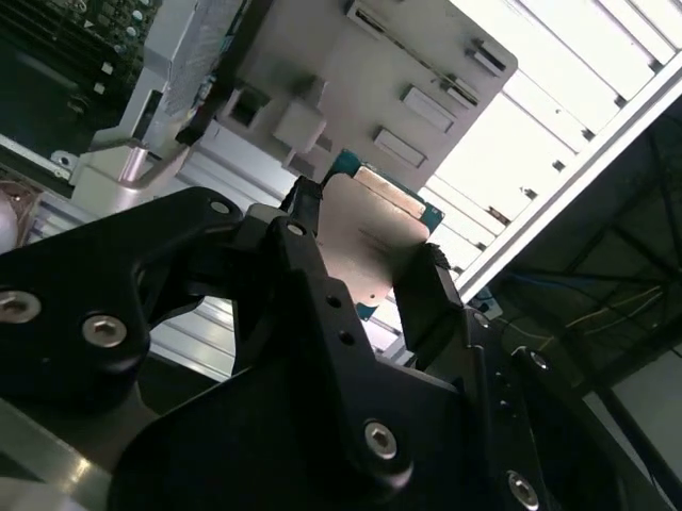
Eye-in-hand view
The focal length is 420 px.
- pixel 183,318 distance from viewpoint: 55.3cm
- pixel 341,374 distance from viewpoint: 7.0cm
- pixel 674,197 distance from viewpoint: 131.2cm
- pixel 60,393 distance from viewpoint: 5.3cm
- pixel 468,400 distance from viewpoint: 8.9cm
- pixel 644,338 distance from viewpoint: 156.9cm
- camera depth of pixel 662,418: 117.9cm
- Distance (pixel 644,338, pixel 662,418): 47.9cm
